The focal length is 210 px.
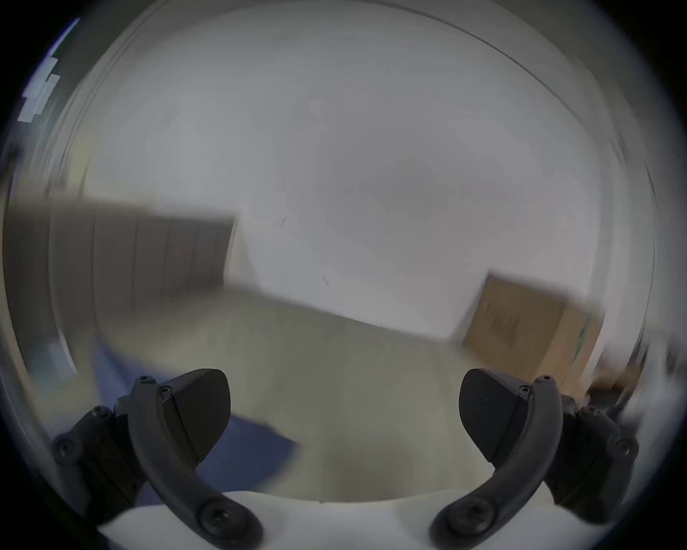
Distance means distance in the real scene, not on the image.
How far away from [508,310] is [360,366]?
80.2cm

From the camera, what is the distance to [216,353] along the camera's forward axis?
51.9 centimetres

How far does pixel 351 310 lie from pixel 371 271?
23.5 cm

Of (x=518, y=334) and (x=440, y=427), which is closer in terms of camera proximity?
(x=440, y=427)

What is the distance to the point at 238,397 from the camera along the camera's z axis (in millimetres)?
394

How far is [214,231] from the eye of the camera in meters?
0.859

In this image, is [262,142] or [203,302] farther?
[262,142]

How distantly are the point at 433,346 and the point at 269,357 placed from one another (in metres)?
0.811

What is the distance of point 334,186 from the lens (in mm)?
1026

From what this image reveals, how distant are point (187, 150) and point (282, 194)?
90.1cm

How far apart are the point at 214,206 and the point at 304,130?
27.85 inches

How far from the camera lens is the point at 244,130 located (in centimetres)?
99.0

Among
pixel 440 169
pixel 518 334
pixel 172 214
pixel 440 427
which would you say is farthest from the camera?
pixel 440 169

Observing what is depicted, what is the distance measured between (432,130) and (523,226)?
2.717 ft

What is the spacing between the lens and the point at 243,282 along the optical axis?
1.127m

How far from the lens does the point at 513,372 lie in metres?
0.648

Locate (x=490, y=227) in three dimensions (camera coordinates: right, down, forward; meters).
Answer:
(0.861, -0.276, 0.998)

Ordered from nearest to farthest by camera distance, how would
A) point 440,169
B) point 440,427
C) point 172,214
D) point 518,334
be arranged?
point 440,427 < point 172,214 < point 518,334 < point 440,169

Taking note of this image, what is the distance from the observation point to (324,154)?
3.282 ft

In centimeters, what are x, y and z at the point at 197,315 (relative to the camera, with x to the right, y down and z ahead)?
(-57.8, 16.0, 68.1)

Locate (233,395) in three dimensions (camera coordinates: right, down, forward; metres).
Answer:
(-0.262, 0.287, 0.392)

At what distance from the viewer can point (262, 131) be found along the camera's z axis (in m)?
0.990

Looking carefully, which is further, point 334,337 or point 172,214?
point 334,337
